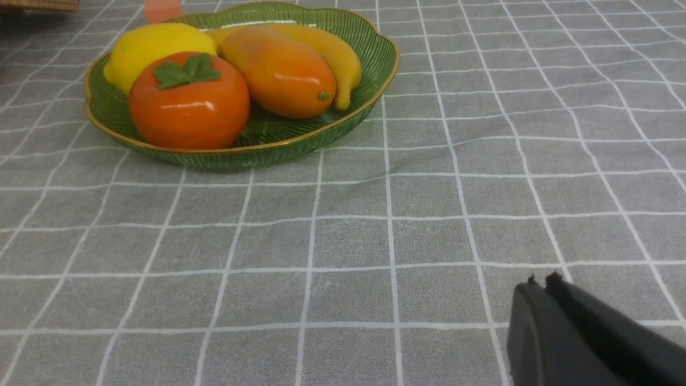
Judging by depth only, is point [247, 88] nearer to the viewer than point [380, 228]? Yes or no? no
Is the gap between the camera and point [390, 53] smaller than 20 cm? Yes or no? no
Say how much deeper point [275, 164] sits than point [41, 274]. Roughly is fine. 7 cm
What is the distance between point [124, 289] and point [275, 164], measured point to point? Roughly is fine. 13 cm
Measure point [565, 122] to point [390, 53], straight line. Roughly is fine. 15 cm
